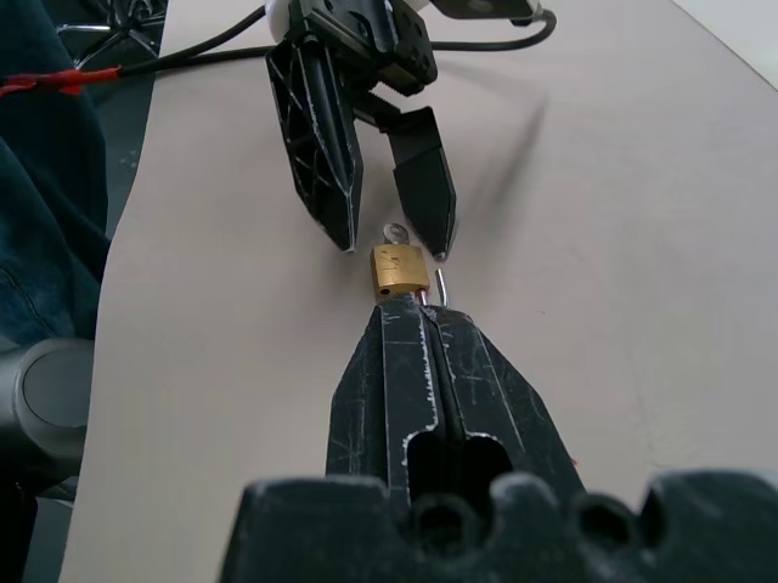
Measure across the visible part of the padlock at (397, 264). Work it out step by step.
Physical size ≈ 2.4 cm
Edges: (371, 264), (427, 264)
Size in the image = 427 − 371 = 56 px
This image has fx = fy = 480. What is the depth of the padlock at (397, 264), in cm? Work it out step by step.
Distance = focal length × physical size / size in the image = 480 × 2.4 / 56 = 20.6 cm
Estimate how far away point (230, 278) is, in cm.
20.5
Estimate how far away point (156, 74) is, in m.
0.293
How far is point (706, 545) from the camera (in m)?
0.041
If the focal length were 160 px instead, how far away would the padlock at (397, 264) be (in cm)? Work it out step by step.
Distance = focal length × physical size / size in the image = 160 × 2.4 / 56 = 6.9 cm
